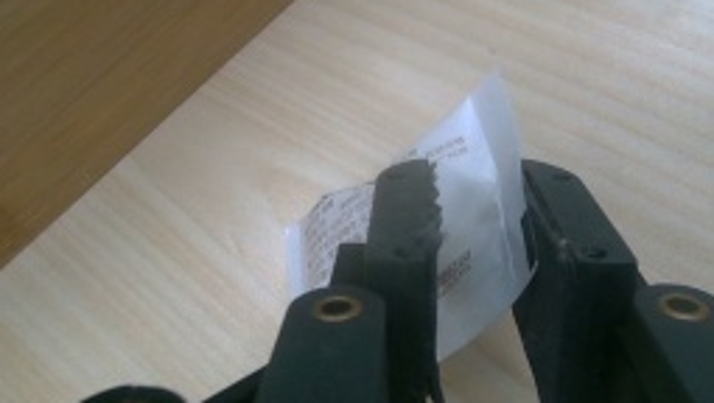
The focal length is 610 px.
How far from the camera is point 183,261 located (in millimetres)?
153

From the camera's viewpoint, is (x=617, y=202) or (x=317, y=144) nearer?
(x=617, y=202)

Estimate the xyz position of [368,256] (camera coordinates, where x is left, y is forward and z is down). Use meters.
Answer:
(-0.002, 0.076, 0.007)

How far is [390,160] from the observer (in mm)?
157

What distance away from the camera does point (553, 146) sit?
0.150 meters

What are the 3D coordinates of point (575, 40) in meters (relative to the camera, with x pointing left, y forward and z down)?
(-0.062, 0.164, -0.045)

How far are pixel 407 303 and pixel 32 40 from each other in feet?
0.356

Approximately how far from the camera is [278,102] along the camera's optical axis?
6.78 inches

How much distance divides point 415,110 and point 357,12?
1.67 inches

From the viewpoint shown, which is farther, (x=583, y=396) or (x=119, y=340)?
(x=119, y=340)

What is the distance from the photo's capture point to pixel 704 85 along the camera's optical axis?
15.0 cm

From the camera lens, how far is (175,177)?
0.166 m

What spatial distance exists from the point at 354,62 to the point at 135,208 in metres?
0.071

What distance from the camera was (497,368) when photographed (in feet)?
0.418

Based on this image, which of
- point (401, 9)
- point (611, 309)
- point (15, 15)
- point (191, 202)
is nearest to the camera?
point (611, 309)

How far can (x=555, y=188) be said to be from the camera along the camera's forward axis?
0.288 ft

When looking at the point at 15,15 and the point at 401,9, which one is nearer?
the point at 15,15

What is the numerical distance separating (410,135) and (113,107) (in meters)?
0.076

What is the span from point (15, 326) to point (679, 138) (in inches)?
6.57

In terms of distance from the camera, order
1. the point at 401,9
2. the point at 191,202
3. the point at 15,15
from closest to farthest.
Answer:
the point at 15,15 < the point at 191,202 < the point at 401,9

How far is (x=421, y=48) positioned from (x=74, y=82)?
9.0 centimetres

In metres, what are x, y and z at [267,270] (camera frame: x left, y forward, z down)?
(0.021, 0.148, 0.016)

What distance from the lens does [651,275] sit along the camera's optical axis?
130 millimetres
